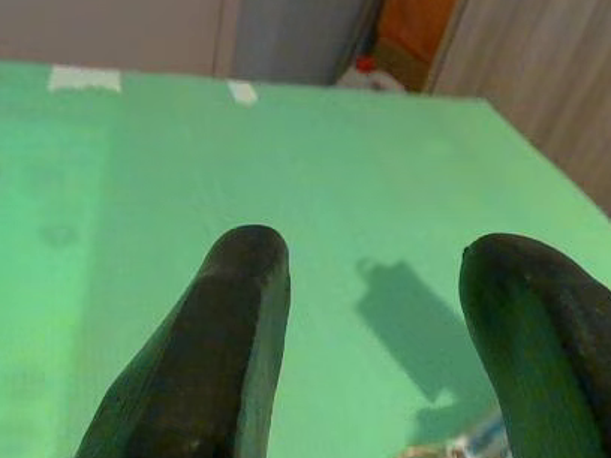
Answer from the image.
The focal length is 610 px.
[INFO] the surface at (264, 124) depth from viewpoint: 40.4 cm
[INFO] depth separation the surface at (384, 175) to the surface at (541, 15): 41.4 cm
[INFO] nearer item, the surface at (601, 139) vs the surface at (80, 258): the surface at (80, 258)
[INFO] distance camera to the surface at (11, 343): 24.4 cm
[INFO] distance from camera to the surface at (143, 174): 33.8 cm
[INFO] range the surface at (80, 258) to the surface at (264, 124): 16.4 cm
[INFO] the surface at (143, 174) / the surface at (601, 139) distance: 68.2 cm
